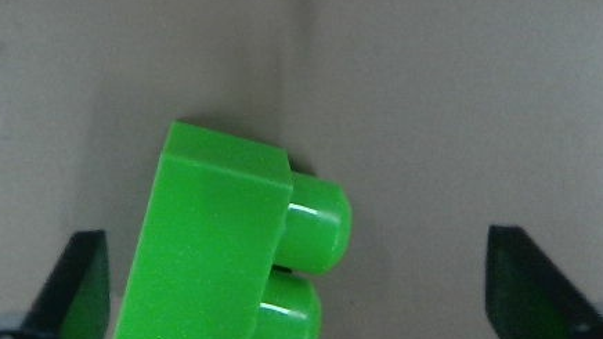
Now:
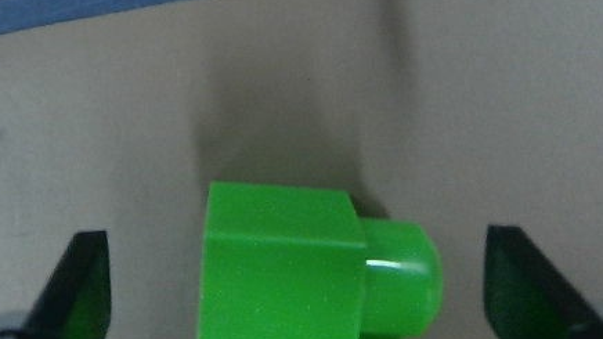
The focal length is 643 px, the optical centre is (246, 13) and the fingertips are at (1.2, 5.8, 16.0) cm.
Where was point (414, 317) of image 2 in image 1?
[320, 257]
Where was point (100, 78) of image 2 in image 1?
[95, 15]
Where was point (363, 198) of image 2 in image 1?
[297, 157]
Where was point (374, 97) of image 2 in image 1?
[321, 75]
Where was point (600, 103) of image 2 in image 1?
[510, 114]
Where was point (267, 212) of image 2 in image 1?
[216, 150]
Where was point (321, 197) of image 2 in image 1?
[262, 148]
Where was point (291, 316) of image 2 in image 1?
[220, 235]
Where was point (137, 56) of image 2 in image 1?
[130, 3]
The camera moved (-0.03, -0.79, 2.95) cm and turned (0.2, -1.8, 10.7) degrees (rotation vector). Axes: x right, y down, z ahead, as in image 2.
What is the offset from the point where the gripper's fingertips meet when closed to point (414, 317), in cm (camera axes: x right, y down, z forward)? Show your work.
In image 1: (320, 257)
Lens distortion: small
With the camera's turn undone = (320, 257) rotated by (-0.2, 1.8, -10.7) degrees = (385, 241)
Parallax in y = 241 - 317 = -76 px
Pixels from centre = 241 - 13 = 228 px
Depth = (focal length * move down - pixels from centre * move ahead) / parallax = (643 * (-0.79) - 228 * 2.95) / (-76) = (-507.97 - 672.6) / (-76) = -1180.57 / (-76) = 15.5 cm
Right of the camera = (x - centre x) * depth / focal length = (414 - 246) * 15.5 / 643 = 4.0 cm
Down from the camera = (y - centre y) * depth / focal length = (317 - 13) * 15.5 / 643 = 7.3 cm
From the fingertips = (right, down, depth) - fingertips = (4.0, 7.3, 15.5) - (1.2, 5.8, 16.0) = (2.8, 1.5, -0.5) cm
If I closed now, would that point be between the fingertips? maybe
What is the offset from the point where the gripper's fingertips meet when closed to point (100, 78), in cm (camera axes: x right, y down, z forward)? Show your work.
In image 1: (95, 15)
Lens distortion: small
With the camera's turn undone = (95, 15) rotated by (-0.2, 1.8, -10.7) degrees = (119, 43)
Parallax in y = 43 - 78 = -35 px
Pixels from centre = 43 - 13 = 30 px
Depth = (focal length * move down - pixels from centre * move ahead) / parallax = (643 * (-0.79) - 30 * 2.95) / (-35) = (-507.97 - 88.5) / (-35) = -596.47 / (-35) = 17.0 cm
Right of the camera = (x - centre x) * depth / focal length = (100 - 246) * 17.0 / 643 = -3.9 cm
Down from the camera = (y - centre y) * depth / focal length = (78 - 13) * 17.0 / 643 = 1.7 cm
From the fingertips = (right, down, depth) - fingertips = (-3.9, 1.7, 17.0) - (1.2, 5.8, 16.0) = (-5.1, -4.1, 1.0) cm
If I closed now, would that point be between the fingertips? no
